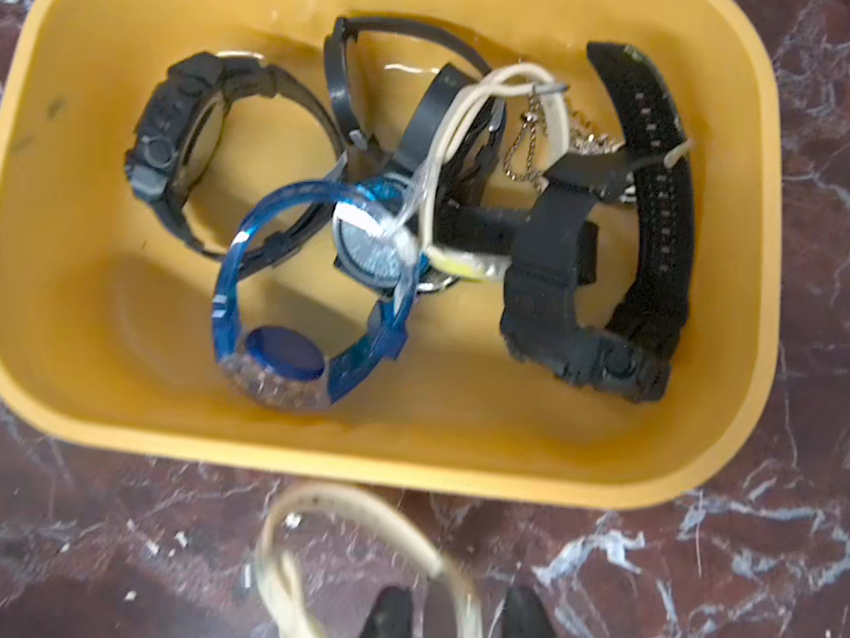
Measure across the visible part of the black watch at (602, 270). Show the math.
Actual size: about 9.2 cm
Opposite edges: (569, 383), (661, 78)
Apparent size = sqrt((661 - 569)^2 + (383 - 78)^2) = 319 px
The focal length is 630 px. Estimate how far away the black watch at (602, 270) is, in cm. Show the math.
Distance from the camera = focal length * actual size / apparent size = 630 * 9.2 / 319 = 18.2 cm
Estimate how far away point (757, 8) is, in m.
0.275
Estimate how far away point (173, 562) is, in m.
0.237
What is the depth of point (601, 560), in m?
0.235
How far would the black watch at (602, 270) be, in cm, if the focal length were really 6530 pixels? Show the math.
Distance from the camera = focal length * actual size / apparent size = 6530 * 9.2 / 319 = 188.3 cm
